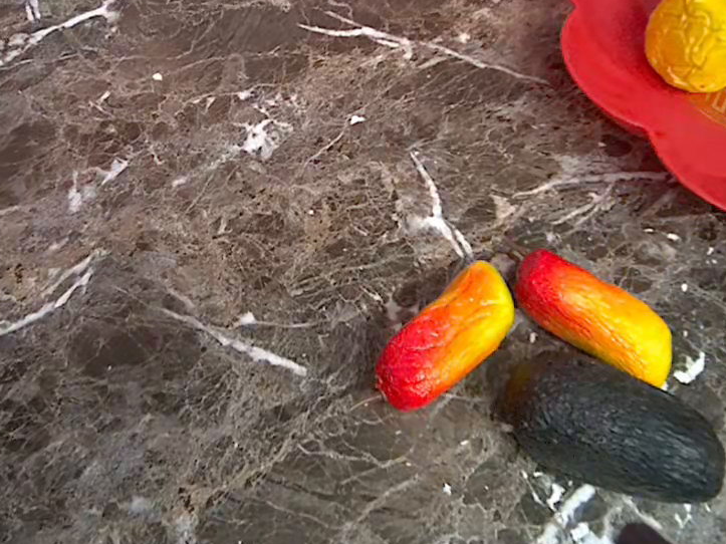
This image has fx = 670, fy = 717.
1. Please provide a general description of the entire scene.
Several fruit-like objects rest on a dark brown, marble-patterned surface with white veins. Two elongated red and yellow items lie near a dark, wrinkled oval item towards the lower right. A red dish holding a round yellow item is partly visible in the upper right corner.
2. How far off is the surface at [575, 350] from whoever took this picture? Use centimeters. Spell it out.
thirty-seven centimetres
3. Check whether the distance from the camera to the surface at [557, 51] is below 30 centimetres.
no
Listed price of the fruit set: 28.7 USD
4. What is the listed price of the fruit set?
The listed price of the fruit set is 28.7 USD.
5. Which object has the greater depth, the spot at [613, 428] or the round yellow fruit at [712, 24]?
the round yellow fruit
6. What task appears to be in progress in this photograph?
The task appears to involve picking up or sorting fruit-like objects, possibly with the red dish.
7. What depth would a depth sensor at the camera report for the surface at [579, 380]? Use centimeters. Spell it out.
thirty-three centimetres
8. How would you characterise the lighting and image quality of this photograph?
Adequately and fairly evenly lit, with somewhat grainy, over-sharpened detail.
